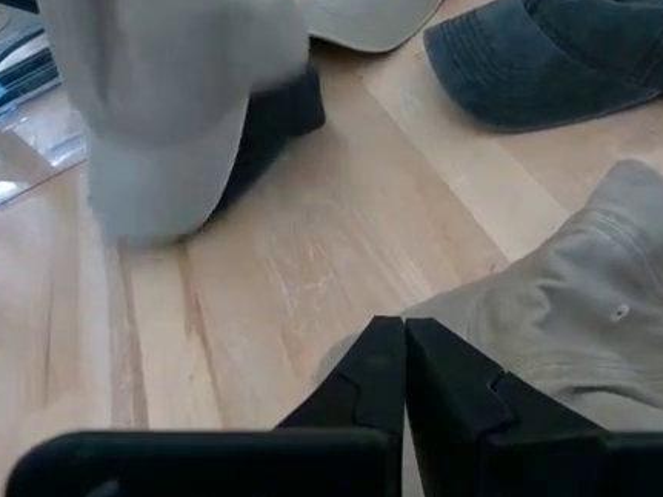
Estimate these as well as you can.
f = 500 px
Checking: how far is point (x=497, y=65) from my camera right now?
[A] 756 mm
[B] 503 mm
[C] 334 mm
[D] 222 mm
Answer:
[C]
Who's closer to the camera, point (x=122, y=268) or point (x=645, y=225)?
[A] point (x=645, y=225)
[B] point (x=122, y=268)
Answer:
[A]
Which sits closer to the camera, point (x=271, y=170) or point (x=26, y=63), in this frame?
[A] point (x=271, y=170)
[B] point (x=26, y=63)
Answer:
[A]
